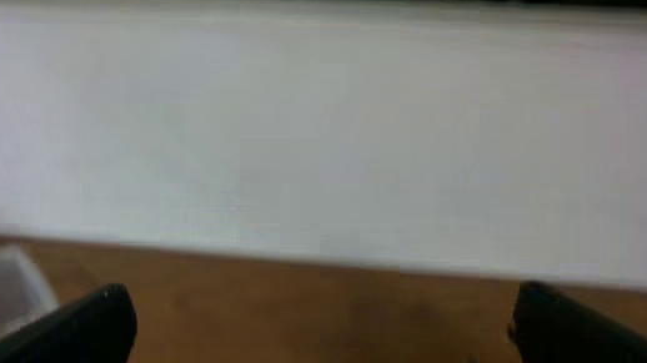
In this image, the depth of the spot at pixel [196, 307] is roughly 0.554 meters.
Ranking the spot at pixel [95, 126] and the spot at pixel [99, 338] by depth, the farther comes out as the spot at pixel [95, 126].
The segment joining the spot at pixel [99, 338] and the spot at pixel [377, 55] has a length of 0.425 meters.
